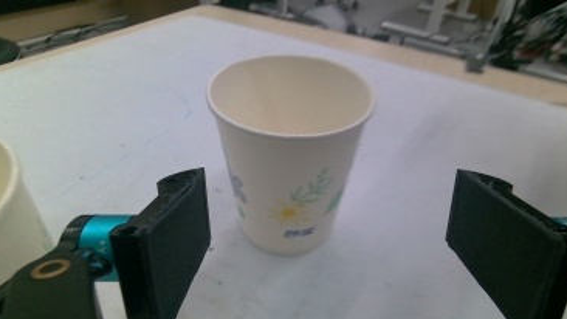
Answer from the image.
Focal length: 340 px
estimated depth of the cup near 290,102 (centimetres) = 17.2
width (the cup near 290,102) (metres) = 0.057
